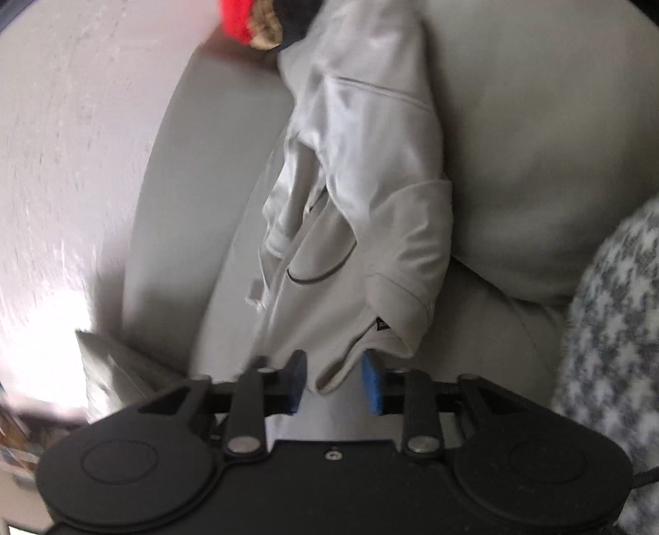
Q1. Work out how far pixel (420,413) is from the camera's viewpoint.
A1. 0.070 metres

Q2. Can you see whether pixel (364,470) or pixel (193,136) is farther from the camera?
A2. Pixel (193,136)

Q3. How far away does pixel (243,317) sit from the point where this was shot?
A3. 0.516 metres

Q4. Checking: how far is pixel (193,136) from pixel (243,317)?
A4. 0.384 metres

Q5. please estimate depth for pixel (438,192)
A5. 0.167 metres

